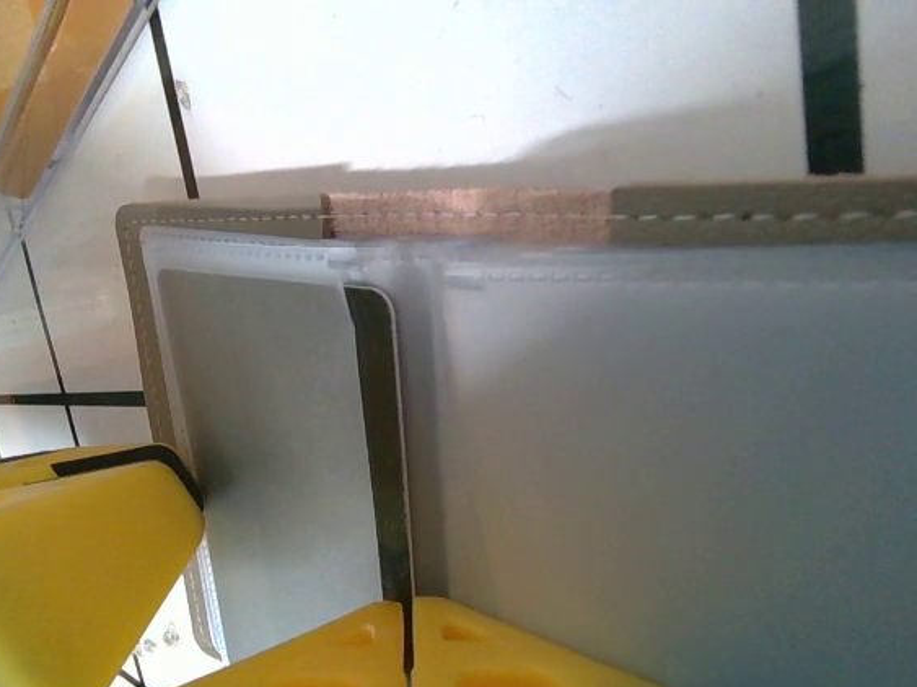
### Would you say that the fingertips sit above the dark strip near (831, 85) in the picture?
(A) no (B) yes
A

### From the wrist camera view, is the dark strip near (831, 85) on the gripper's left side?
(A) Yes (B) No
B

